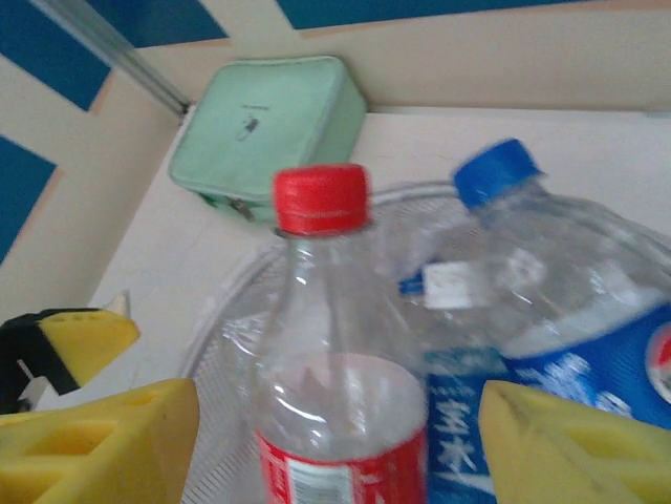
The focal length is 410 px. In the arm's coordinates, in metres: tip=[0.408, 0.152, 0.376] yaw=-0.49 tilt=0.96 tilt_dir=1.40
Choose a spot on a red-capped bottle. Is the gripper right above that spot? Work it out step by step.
Red-capped bottle: at (336, 358)
Spot straight below the gripper: (395, 410)
Error right in the image ≈ -0.015 m
Error up in the image ≈ 0.015 m
Image right, in the arm's axes = (cos(yaw), sin(yaw)) = (cos(-0.49), sin(-0.49)) = (0.882, -0.471)
Image up, in the arm's axes = (-sin(yaw), cos(yaw)) = (0.471, 0.882)
Move = error right · image right + error up · image up = -0.015 · (0.882, -0.471) + 0.015 · (0.471, 0.882) = (-0.006, 0.020) m
New position = tip + move = (0.408, 0.152) + (-0.006, 0.020) = (0.402, 0.172) m
Distance to move = √((-0.006)² + 0.020²) = 0.021 m
Lined up (within 0.02 m)? 0.021 ≥ 0.02, so no
